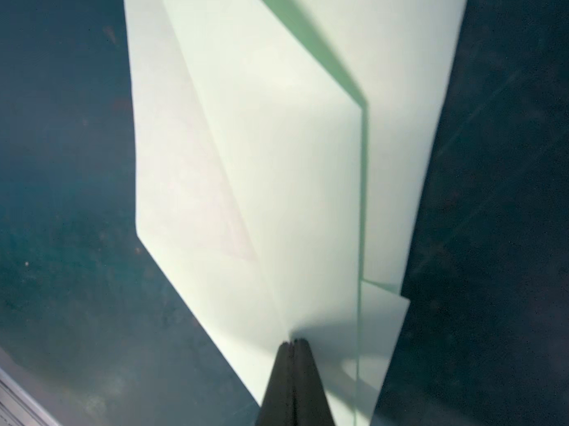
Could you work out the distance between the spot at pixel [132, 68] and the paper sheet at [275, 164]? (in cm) Straight line: 6.0 cm.
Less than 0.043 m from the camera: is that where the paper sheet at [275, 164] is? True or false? false
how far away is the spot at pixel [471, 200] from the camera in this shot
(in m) Looks like 0.066 m.
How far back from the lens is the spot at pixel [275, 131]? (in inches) It's about 2.9 in away.
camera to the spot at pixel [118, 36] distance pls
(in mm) That's 91 mm.
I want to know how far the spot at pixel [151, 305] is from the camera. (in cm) Somewhere near 12.5 cm.
